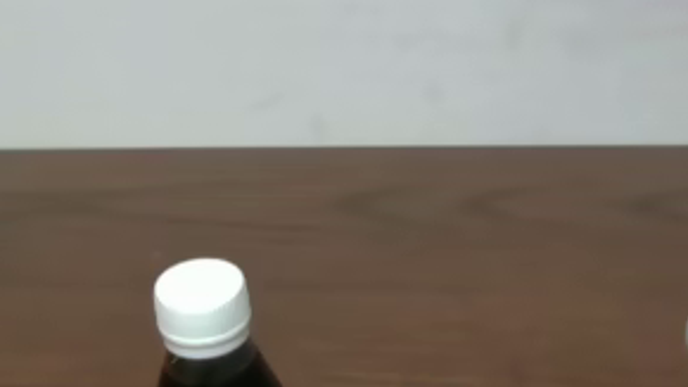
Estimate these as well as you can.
Q: Looking at this photo's reflection in a mirror, which side of the picture is the white cap @ [202, 305] on, right or left?
A: right
Q: To centre the white cap @ [202, 305] in a zoomed-in view, which direction should the view window pan, left or right?
A: left
